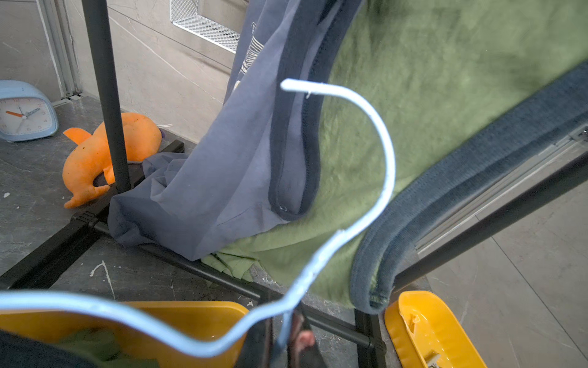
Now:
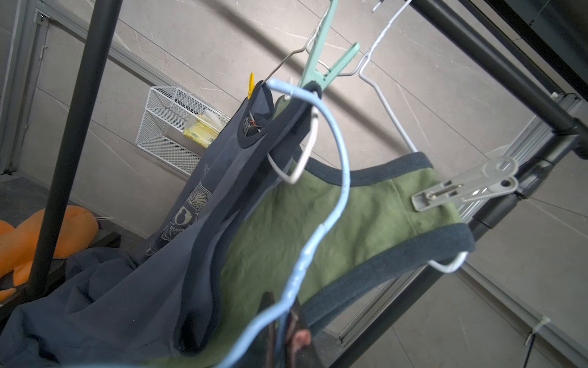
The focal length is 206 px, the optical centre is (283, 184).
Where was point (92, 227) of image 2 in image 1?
[155, 131]
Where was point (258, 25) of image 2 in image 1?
out of view
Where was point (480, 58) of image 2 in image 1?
out of view
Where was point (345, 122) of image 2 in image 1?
out of view
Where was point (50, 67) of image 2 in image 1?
out of view
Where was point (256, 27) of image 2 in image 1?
out of view
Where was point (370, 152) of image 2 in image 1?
out of view
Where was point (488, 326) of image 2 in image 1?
out of view
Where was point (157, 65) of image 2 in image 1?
out of view
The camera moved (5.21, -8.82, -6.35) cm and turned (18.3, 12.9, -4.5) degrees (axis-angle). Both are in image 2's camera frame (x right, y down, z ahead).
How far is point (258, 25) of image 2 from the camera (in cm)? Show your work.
Same point in image 1: out of view, so can't triangulate
Estimated depth ≈ 49.1 cm
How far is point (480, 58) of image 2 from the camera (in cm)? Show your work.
Same point in image 1: out of view, so can't triangulate
Estimated depth ≈ 24.1 cm
